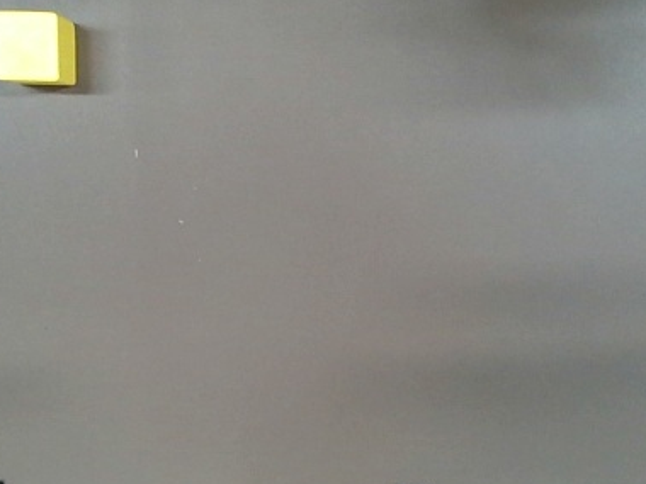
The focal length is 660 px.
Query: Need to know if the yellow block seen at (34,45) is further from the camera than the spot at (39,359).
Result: Nope
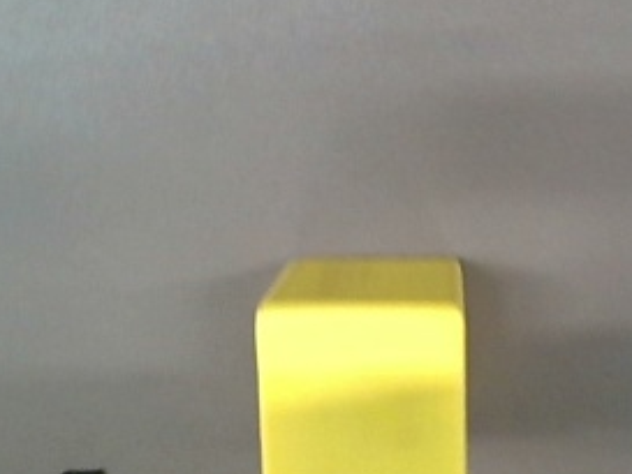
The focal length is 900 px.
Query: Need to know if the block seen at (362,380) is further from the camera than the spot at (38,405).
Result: Nope
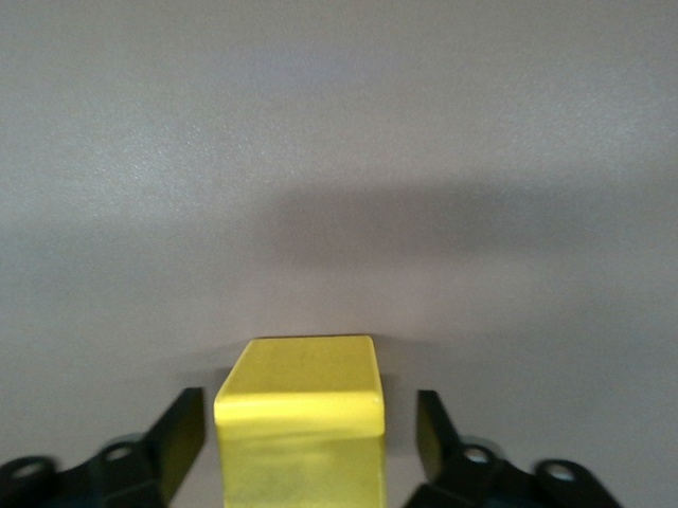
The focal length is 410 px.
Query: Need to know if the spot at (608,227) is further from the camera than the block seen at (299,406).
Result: Yep
